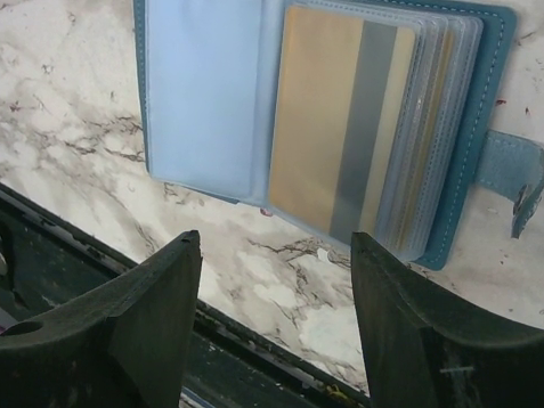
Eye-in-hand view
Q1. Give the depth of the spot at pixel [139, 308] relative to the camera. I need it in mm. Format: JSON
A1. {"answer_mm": 93}

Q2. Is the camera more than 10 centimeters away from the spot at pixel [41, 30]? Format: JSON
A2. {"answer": true}

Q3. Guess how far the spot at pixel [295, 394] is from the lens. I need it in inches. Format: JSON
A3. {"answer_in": 10.8}

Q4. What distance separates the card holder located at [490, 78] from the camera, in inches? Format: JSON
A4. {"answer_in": 5.7}

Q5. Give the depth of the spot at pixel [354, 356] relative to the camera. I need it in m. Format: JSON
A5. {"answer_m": 0.234}

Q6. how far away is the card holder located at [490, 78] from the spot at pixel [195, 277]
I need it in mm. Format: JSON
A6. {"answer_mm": 118}

